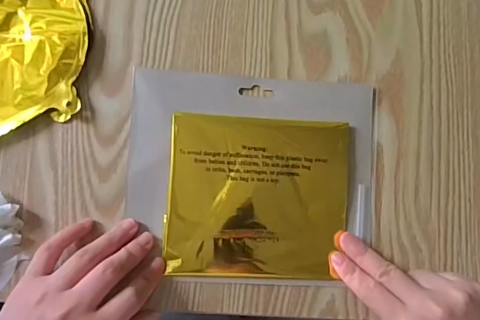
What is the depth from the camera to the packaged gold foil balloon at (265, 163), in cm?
34.0
